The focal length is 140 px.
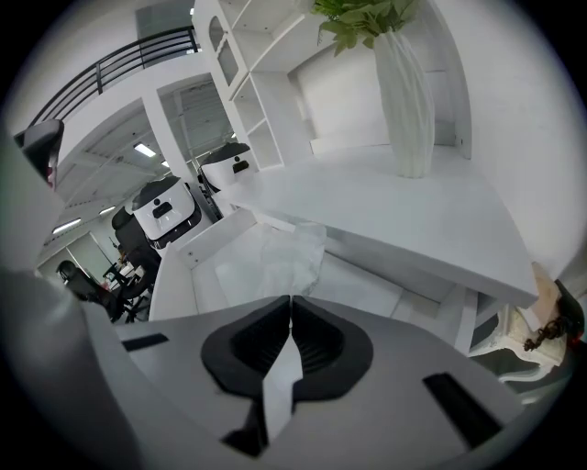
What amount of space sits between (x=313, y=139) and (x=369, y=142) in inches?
14.07

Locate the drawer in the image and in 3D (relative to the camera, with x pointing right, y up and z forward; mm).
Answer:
(178, 272), at (-295, -107, 289)

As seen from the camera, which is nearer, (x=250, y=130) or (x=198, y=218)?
(x=250, y=130)

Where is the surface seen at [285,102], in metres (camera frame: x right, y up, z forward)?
(-0.036, 0.661, 0.558)

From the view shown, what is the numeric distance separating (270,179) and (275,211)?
300mm

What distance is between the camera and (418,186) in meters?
0.137

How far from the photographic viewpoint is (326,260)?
244 mm

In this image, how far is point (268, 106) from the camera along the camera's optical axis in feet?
1.695

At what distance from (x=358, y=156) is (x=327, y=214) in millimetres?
334

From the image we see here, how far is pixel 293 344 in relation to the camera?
0.493ft

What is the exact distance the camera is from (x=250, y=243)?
392 millimetres

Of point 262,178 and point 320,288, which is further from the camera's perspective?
point 262,178

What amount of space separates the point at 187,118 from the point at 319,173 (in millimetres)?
4426

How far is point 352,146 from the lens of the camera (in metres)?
0.574

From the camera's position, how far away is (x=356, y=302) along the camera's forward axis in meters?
0.166

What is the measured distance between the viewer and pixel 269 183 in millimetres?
408

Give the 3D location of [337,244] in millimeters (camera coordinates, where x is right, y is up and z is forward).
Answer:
(75, -23, 222)

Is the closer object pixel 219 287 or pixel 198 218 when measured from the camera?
pixel 219 287
